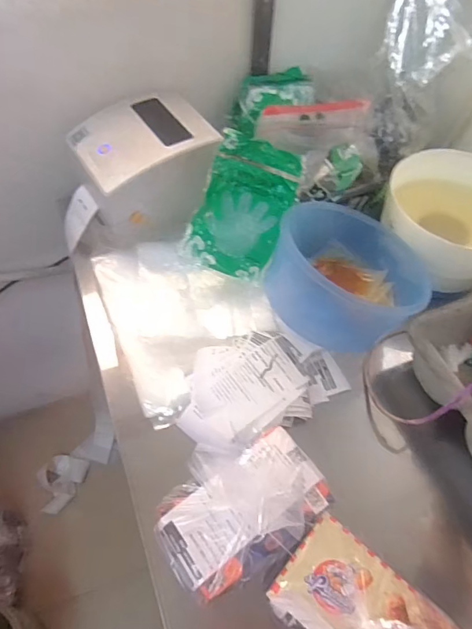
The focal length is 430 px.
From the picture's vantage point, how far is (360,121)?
2.363 ft

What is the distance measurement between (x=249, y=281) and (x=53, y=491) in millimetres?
1066

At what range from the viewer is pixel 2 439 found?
141.3 centimetres

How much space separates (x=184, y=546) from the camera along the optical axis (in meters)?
0.469

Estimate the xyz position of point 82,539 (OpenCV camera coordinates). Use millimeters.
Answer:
(-480, 704, 1351)

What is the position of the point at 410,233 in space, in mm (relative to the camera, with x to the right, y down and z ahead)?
(260, -120, 645)

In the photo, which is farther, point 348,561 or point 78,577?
point 78,577

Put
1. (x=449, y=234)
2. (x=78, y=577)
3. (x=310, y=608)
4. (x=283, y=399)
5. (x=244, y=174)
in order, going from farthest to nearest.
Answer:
1. (x=78, y=577)
2. (x=449, y=234)
3. (x=244, y=174)
4. (x=283, y=399)
5. (x=310, y=608)

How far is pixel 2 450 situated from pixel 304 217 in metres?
1.267

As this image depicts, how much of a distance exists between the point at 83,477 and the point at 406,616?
3.911 ft

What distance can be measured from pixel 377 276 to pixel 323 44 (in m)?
0.459

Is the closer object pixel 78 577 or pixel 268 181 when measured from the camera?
pixel 268 181

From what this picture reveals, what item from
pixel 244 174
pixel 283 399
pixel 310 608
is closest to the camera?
pixel 310 608

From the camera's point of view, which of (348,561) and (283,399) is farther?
(283,399)

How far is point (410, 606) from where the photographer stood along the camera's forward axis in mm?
450

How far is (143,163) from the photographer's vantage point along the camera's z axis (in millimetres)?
656

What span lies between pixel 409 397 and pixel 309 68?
64.3 centimetres

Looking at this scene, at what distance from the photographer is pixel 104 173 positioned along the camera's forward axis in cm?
66.3

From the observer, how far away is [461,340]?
663mm

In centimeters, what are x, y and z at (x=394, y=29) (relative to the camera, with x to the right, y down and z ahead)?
(22.0, -39.6, 60.0)

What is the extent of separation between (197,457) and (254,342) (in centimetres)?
24.0

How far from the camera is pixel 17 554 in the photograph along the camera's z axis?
125.8 cm

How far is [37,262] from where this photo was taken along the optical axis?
97.3 cm
